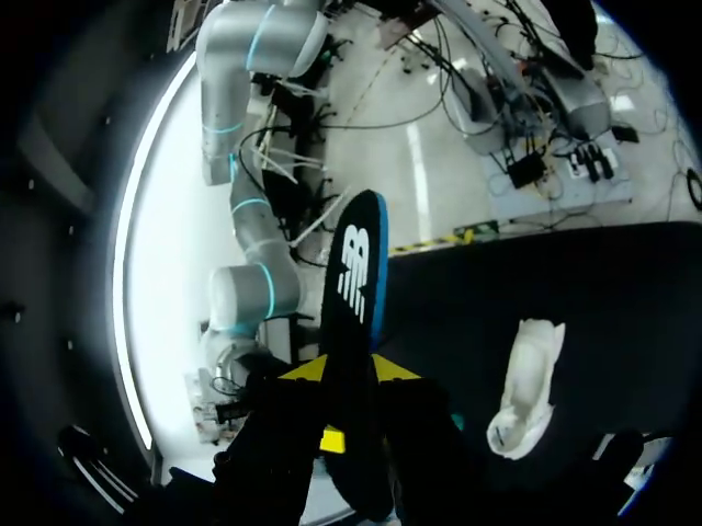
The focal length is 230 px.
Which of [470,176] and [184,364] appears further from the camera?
[184,364]

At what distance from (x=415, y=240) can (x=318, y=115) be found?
96.80 inches

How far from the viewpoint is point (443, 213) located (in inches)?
53.05

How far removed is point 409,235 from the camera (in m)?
1.593

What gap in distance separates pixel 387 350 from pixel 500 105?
1.097 meters

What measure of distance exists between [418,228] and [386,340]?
1.069m

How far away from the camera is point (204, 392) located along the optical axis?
2090 mm

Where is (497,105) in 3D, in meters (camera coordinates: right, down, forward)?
(0.635, -0.723, 0.676)

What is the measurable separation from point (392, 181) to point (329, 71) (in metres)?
2.947

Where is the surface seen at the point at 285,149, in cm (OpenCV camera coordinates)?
(-94.5, -168.8, 284.4)

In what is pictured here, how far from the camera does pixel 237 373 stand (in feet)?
0.751

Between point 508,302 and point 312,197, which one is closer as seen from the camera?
point 508,302

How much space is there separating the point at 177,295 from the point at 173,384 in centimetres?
120.1

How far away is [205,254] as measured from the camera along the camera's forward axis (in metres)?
2.420

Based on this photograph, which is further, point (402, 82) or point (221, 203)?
point (221, 203)

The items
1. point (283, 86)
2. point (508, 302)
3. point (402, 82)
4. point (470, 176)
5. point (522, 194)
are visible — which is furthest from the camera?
point (283, 86)

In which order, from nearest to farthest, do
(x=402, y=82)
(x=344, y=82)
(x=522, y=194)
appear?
(x=522, y=194) → (x=402, y=82) → (x=344, y=82)

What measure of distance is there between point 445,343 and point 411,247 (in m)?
1.152

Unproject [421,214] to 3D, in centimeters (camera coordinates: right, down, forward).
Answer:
(46.6, -37.7, 149.6)

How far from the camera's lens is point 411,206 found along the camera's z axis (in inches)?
61.86

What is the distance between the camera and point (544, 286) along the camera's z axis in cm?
30.6

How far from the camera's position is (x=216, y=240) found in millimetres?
2498

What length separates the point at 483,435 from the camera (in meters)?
0.355
